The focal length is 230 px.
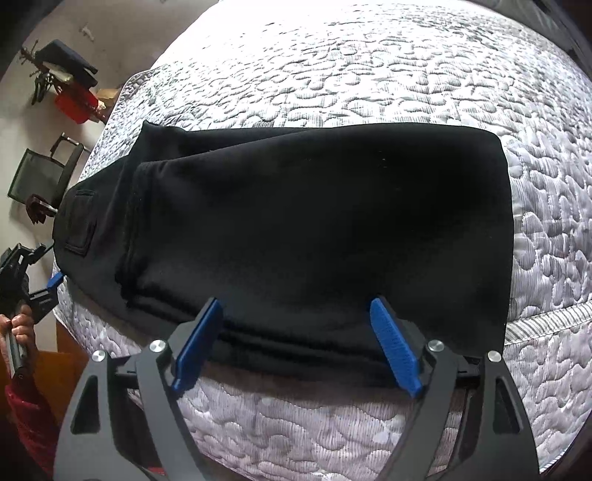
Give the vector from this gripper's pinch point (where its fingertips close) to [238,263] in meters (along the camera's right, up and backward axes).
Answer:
(-0.040, 0.023, -0.017)

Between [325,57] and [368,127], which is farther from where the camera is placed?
[325,57]

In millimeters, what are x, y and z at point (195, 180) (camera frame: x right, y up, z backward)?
(-79, 49, -159)

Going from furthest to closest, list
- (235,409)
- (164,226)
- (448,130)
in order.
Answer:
(164,226) > (235,409) > (448,130)

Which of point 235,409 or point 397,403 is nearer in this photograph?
point 397,403

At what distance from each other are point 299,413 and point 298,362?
0.127ft

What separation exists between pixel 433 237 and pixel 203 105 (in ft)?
1.023

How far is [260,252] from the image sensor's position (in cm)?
14.1

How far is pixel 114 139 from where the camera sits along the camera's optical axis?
364 mm

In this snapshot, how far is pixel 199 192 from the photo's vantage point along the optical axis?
15.8 cm

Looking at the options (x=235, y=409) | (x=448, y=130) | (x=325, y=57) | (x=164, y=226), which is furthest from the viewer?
(x=325, y=57)

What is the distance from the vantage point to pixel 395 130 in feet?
0.343

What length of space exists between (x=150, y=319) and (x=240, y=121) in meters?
0.214

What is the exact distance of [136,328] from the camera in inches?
6.74

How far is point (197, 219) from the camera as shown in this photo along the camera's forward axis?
15.8 cm

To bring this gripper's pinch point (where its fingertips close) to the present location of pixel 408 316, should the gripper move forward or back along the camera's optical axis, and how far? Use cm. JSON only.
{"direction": "back", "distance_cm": 2.2}

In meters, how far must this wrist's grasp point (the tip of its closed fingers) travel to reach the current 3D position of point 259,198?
0.070

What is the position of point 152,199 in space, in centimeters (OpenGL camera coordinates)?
(-12.9, 3.9, -17.1)

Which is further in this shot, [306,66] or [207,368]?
[306,66]

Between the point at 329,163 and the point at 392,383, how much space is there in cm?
13.3

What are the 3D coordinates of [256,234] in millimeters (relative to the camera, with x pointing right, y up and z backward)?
(-26, 6, -142)

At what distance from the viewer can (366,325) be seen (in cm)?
11.7

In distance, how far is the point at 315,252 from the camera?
0.128 meters

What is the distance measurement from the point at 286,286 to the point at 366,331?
2.10 inches

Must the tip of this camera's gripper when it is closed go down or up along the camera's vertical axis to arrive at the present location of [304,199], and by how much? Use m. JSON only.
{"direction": "up", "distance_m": 0.061}

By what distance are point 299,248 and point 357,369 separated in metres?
0.080

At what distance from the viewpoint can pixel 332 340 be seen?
0.120 metres
